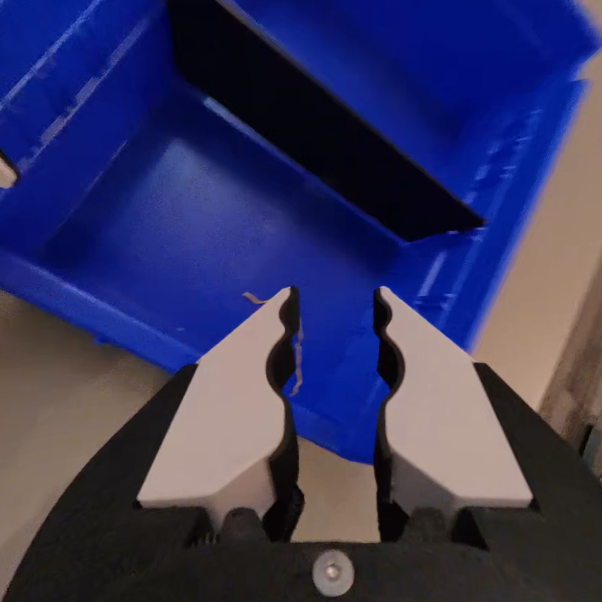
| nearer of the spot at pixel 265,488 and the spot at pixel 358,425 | the spot at pixel 265,488 |
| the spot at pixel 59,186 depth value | 7.6 in |
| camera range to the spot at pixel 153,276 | 8.8 in |
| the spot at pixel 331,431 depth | 7.6 in |
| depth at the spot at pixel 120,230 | 8.7 in |
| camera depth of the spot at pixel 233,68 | 7.8 in |
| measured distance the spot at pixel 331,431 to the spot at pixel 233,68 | 7.8 in |
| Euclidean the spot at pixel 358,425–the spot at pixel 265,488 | 5.2 in |
